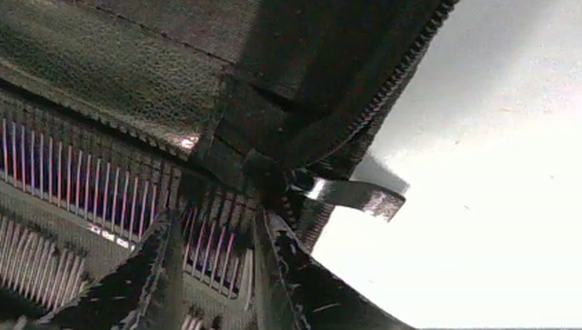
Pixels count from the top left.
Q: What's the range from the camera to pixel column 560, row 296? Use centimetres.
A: 14.7
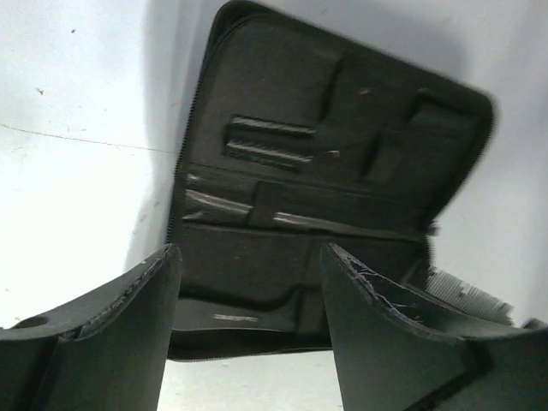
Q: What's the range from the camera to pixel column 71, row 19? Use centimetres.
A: 17.5
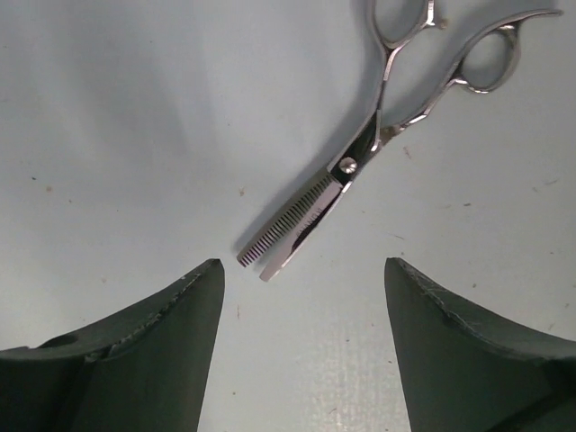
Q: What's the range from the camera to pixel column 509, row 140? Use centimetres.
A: 16.2
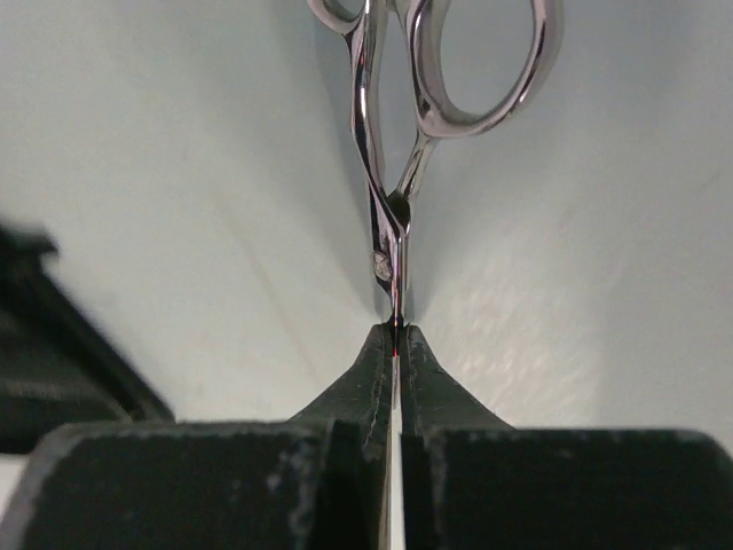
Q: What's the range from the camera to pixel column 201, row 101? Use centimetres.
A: 12.2
